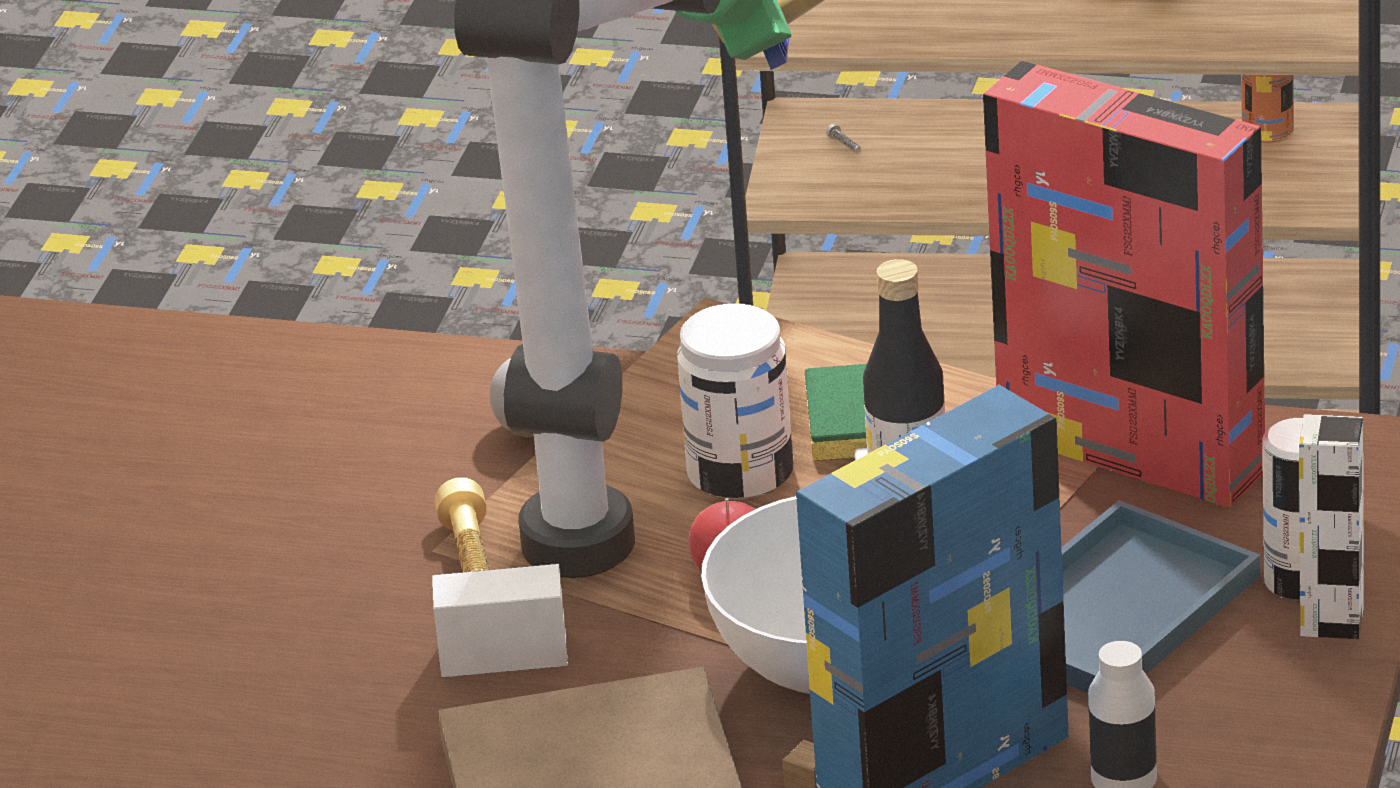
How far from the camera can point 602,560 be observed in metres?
4.172

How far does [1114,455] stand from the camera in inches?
166.87

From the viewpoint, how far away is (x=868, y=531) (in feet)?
12.280

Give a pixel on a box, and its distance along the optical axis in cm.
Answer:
[499,620], 406.3 cm

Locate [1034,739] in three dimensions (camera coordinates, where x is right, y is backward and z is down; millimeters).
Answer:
(239, -3952, 247)

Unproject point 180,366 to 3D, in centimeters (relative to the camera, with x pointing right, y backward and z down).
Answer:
(-41.9, -446.3, -2.2)

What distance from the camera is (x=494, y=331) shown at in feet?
20.255

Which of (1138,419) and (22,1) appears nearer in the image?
(1138,419)

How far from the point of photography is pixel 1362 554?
159.25 inches

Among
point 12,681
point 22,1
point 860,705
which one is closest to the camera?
point 860,705

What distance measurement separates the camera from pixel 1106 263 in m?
4.143

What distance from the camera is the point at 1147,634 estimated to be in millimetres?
4069

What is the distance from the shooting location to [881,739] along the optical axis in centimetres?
384.1

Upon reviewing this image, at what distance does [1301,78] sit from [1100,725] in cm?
272.5

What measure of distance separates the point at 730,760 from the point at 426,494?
461 mm

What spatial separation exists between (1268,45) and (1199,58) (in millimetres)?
71

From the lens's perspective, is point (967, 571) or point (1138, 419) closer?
point (967, 571)

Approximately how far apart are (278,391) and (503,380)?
0.217m
